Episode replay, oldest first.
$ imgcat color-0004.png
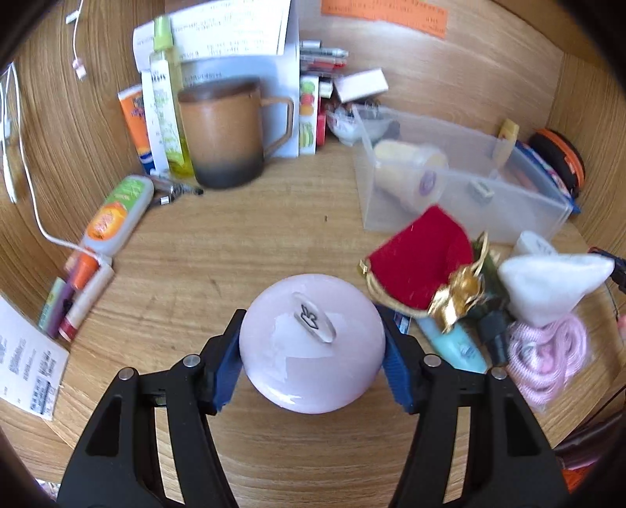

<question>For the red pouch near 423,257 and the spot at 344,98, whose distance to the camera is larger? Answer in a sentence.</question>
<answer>Comparing the red pouch near 423,257 with the spot at 344,98, the object at greater depth is the spot at 344,98.</answer>
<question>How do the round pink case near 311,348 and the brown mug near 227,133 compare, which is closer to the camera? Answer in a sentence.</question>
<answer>Of the round pink case near 311,348 and the brown mug near 227,133, the lower depth value goes to the round pink case.</answer>
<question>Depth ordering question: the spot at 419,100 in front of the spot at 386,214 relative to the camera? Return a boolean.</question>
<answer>False</answer>
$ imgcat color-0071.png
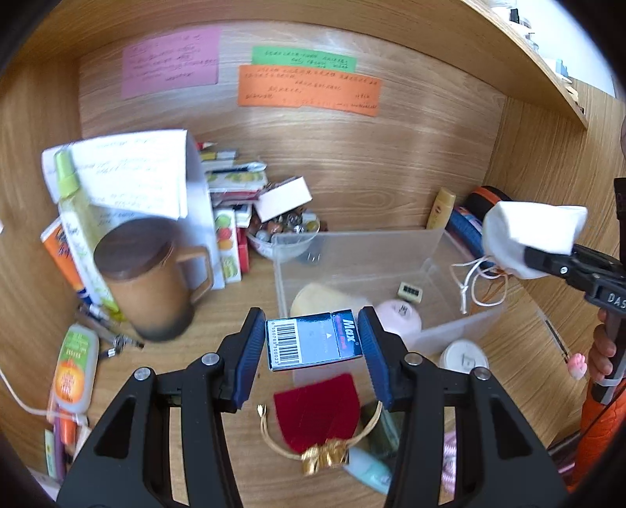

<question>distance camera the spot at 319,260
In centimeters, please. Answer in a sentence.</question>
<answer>The spot at 319,260 has a depth from the camera of 32.3 centimetres.</answer>
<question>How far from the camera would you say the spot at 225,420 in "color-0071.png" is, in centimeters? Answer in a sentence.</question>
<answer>The estimated depth of the spot at 225,420 in "color-0071.png" from the camera is 17.1 centimetres.</answer>
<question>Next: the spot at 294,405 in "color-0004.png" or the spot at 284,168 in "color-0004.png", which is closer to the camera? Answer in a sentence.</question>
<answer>Between the spot at 284,168 in "color-0004.png" and the spot at 294,405 in "color-0004.png", the nearer to the camera turns out to be the spot at 294,405 in "color-0004.png".</answer>
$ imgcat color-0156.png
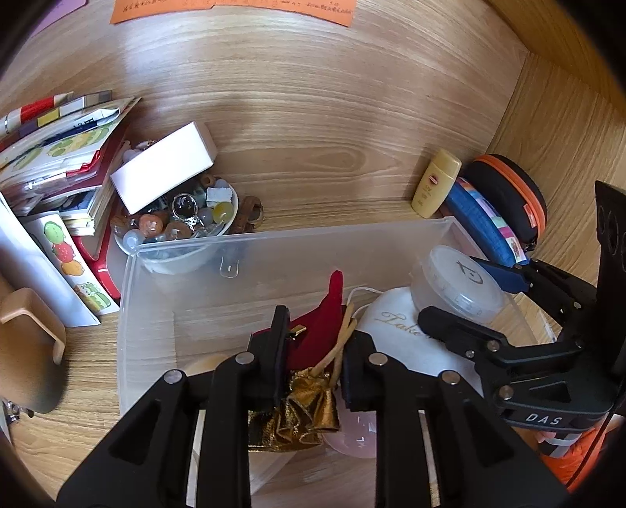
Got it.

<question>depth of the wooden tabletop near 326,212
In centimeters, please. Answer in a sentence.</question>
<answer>In this image, the depth of the wooden tabletop near 326,212 is roughly 28.6 centimetres.</answer>
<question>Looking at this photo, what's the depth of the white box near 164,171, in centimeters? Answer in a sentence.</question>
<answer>The distance from the camera to the white box near 164,171 comes out to 12.8 centimetres.</answer>
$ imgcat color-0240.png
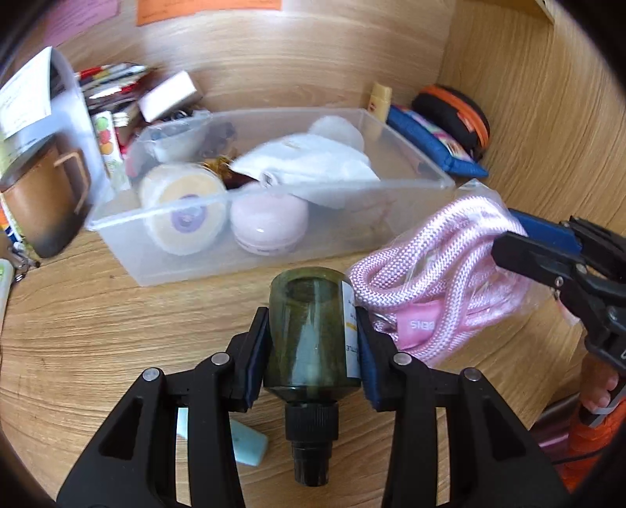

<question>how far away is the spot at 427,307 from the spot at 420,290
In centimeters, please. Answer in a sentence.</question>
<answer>The distance from the spot at 420,290 to the spot at 427,307 is 1.3 centimetres.</answer>
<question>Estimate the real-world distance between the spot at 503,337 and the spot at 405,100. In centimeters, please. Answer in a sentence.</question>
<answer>The segment joining the spot at 503,337 and the spot at 405,100 has a length of 43.0 centimetres.</answer>
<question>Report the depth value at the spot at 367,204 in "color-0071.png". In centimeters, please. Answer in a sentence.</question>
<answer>The spot at 367,204 in "color-0071.png" appears at a camera distance of 42.4 centimetres.</answer>
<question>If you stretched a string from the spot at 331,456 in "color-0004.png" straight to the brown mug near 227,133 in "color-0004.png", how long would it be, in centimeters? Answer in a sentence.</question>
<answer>In the real scene, the spot at 331,456 in "color-0004.png" and the brown mug near 227,133 in "color-0004.png" are separated by 26.6 centimetres, point to point.</answer>
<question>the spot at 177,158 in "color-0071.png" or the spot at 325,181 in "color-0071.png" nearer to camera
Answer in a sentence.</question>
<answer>Between the spot at 325,181 in "color-0071.png" and the spot at 177,158 in "color-0071.png", the nearer to the camera turns out to be the spot at 177,158 in "color-0071.png".</answer>
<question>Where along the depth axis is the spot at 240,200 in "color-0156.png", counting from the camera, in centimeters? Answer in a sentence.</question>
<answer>The depth of the spot at 240,200 in "color-0156.png" is 24.8 centimetres.</answer>
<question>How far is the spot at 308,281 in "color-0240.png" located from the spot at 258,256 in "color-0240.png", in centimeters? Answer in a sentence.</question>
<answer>distance from the spot at 308,281 in "color-0240.png" to the spot at 258,256 in "color-0240.png" is roughly 7.9 centimetres</answer>
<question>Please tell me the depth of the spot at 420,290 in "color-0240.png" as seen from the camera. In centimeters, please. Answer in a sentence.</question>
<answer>From the lens, the spot at 420,290 in "color-0240.png" is about 10.4 centimetres away.</answer>
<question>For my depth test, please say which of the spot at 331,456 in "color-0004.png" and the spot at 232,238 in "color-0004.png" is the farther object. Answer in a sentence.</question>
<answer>Seen from the camera, of the spot at 331,456 in "color-0004.png" and the spot at 232,238 in "color-0004.png" the further one is the spot at 232,238 in "color-0004.png".</answer>
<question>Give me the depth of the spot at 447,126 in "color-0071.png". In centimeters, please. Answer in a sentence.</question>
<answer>In camera coordinates, the spot at 447,126 in "color-0071.png" has a depth of 35.3 centimetres.</answer>
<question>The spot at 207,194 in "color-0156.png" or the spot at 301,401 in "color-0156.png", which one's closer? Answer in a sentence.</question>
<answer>The nearer to the camera, of the spot at 301,401 in "color-0156.png" and the spot at 207,194 in "color-0156.png", is the spot at 301,401 in "color-0156.png".</answer>
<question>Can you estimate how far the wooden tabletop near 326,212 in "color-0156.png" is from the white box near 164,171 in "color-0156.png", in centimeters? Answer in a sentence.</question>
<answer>A string stretched from the white box near 164,171 in "color-0156.png" to the wooden tabletop near 326,212 in "color-0156.png" would measure 19.4 centimetres.</answer>
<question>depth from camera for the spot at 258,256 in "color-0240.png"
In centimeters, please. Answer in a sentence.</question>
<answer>The distance from the camera to the spot at 258,256 in "color-0240.png" is 17.0 centimetres.</answer>
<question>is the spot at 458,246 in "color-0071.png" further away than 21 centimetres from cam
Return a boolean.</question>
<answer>True</answer>
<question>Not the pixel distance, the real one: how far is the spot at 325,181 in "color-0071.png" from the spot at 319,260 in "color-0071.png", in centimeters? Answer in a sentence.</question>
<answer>The spot at 319,260 in "color-0071.png" lies at a distance from the spot at 325,181 in "color-0071.png" of about 13.8 centimetres.</answer>
